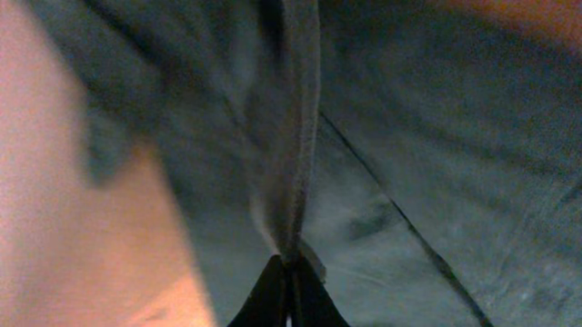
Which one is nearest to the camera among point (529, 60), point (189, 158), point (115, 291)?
point (529, 60)

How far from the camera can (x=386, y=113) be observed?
0.175 m

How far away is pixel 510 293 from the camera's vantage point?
0.518 ft

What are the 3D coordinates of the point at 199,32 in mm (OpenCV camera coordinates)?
(-63, -93, 210)

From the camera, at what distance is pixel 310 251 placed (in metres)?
0.192

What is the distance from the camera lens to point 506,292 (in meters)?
0.158

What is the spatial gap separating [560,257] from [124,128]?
0.969 feet

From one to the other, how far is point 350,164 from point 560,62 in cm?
11.7

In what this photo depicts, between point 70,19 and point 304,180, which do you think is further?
point 70,19

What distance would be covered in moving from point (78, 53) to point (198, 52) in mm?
119

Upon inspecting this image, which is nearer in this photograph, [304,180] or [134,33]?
[304,180]

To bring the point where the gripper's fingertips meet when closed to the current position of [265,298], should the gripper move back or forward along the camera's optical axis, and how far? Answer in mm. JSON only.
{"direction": "back", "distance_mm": 30}

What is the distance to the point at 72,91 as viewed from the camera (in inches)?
9.97

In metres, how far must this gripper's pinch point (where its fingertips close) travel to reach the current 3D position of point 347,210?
0.097

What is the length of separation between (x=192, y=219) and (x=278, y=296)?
0.557ft

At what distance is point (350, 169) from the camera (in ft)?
0.601

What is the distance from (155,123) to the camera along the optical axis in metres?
0.227

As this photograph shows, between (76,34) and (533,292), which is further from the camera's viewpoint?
(76,34)

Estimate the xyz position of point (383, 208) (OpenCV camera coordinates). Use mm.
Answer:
(57, 28, 177)

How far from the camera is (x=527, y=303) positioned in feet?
0.509

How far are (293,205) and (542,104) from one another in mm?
146

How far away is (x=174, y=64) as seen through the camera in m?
0.221

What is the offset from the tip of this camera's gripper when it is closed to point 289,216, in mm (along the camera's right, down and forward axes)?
(1, 1, 98)

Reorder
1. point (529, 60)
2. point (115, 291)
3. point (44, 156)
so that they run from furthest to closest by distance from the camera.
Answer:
point (44, 156)
point (115, 291)
point (529, 60)

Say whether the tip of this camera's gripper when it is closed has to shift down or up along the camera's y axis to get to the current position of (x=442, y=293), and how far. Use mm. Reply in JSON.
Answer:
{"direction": "down", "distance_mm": 41}

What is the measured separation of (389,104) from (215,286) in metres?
0.174

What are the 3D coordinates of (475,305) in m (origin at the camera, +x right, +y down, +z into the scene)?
(0.105, 0.080, 0.163)
